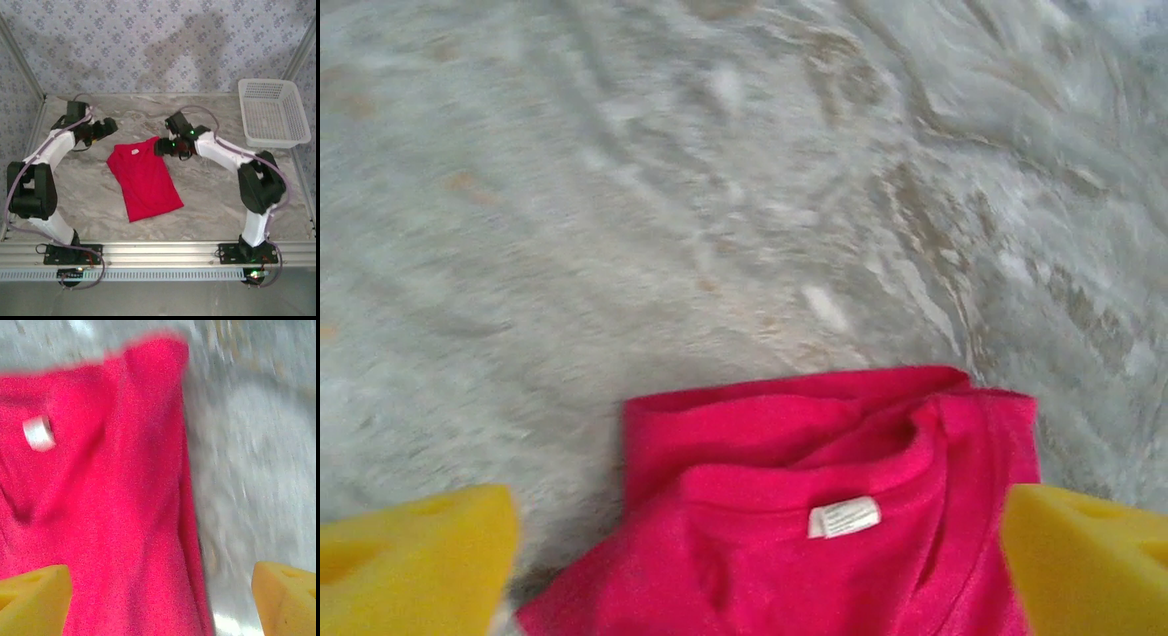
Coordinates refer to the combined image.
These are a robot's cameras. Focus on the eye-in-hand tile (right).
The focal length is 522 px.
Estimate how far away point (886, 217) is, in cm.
27.5
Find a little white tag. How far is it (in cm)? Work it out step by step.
Pixel: (844, 518)
Edges: (809, 526), (879, 509)
Span in pixels = √((879 - 809)² + (526 - 509)²) = 72 px
Real span ≈ 3.1 cm
Distance = focal length × real span / span in pixels = 522 × 3.1 / 72 = 22.5 cm
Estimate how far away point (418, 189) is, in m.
0.170
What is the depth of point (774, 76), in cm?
24.2
